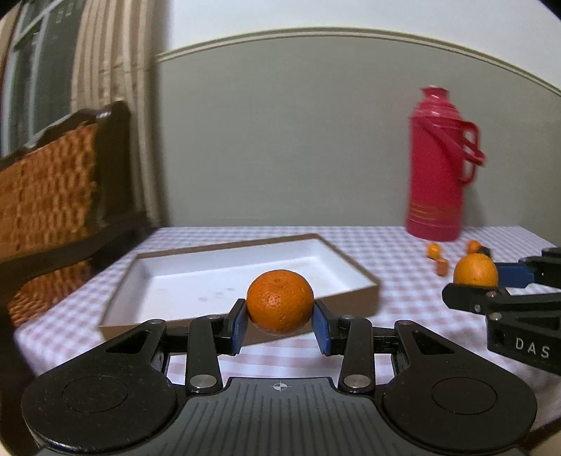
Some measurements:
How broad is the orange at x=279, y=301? 3.7 centimetres.
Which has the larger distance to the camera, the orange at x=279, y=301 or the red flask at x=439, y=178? The red flask.
